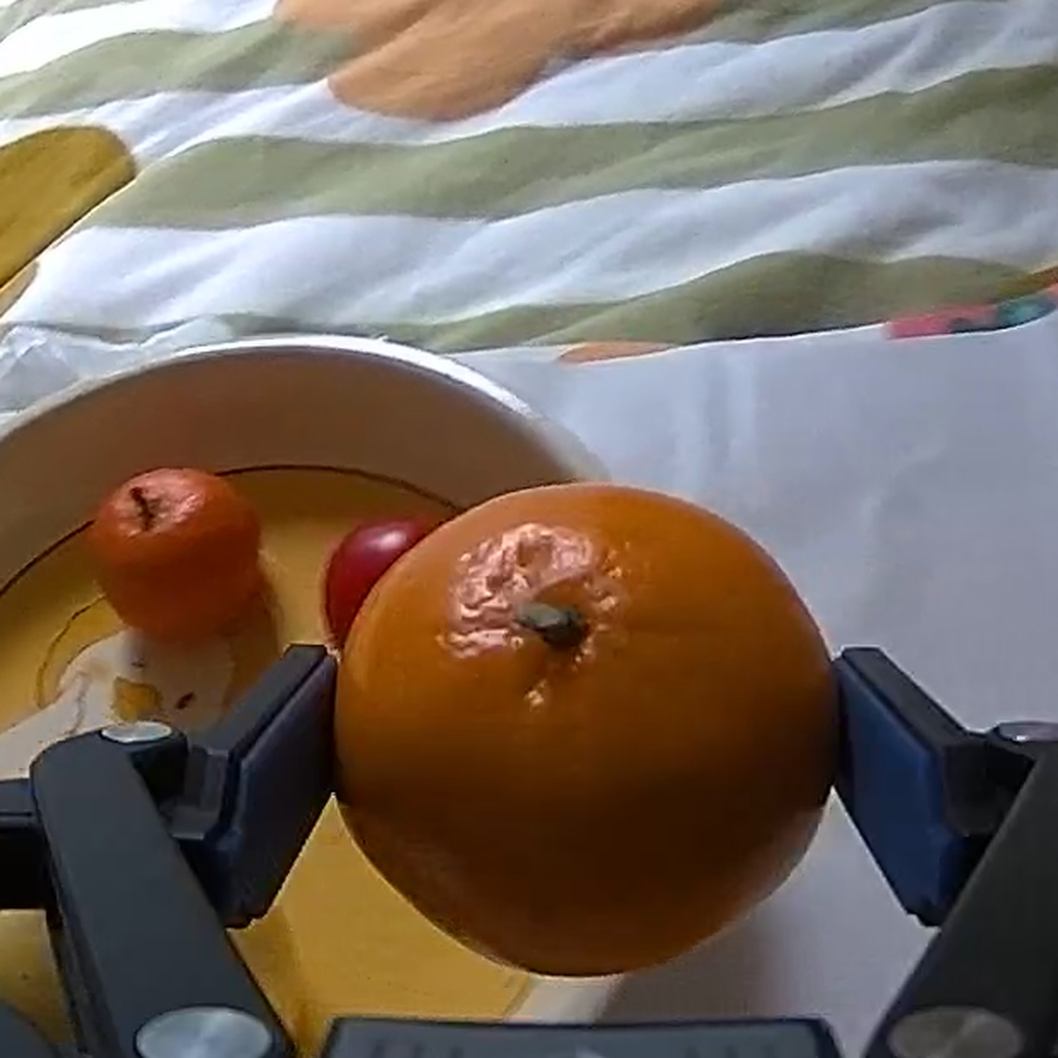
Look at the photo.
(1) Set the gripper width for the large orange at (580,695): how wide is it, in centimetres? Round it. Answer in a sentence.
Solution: From the image, the width of the large orange at (580,695) is estimated at 5 centimetres.
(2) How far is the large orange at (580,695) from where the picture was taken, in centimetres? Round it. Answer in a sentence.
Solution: The camera depth at the large orange at (580,695) is 11 centimetres.
